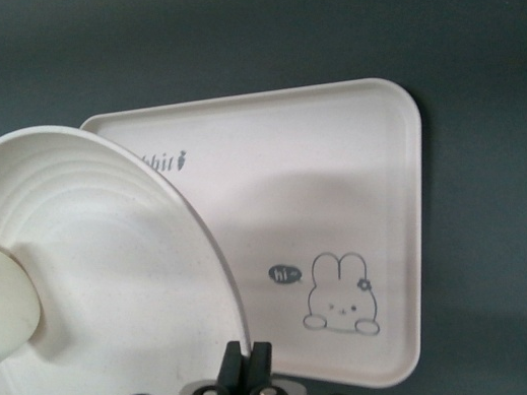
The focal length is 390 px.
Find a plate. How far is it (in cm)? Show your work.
Pixel: (301, 179)
Edge pixels: (247, 95), (284, 373)
Size in the image = sqrt((284 - 247)^2 + (373 - 95)^2) = 280 px
Real size ≈ 22.2 cm
Depth = focal length * real size / size in the image = 390 * 22.2 / 280 = 30.9 cm
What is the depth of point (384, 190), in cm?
27.3
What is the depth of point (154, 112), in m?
0.33
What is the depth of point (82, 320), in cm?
20.1
